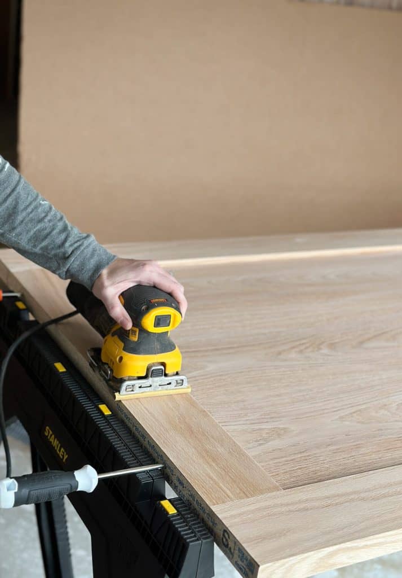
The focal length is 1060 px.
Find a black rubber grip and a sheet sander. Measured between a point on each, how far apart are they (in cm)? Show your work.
Black rubber grip: pixel (44, 486), depth ~ 128.5 cm
Sheet sander: pixel (136, 344), depth ~ 149.9 cm
Difference in the image plane ~ 19.0 cm
Depth difference = 149.9 - 128.5 = 21.4 cm
Total distance = sqrt(difference in the image plane**2 + depth difference**2) = sqrt(19.0**2 + 21.4**2) = 28.6 cm
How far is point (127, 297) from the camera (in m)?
1.514
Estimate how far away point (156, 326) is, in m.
1.487
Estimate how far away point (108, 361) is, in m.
1.532
